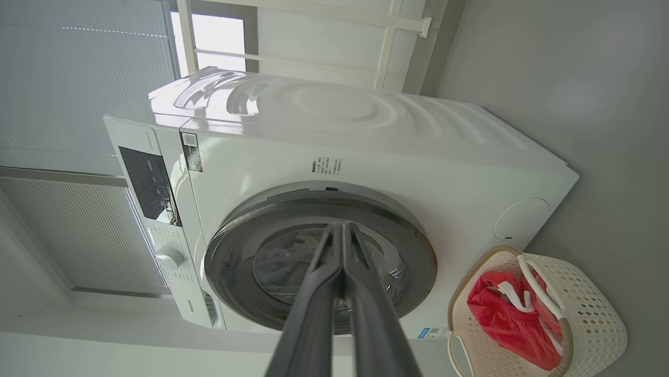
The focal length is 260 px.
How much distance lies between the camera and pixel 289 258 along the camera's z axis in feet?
1.554
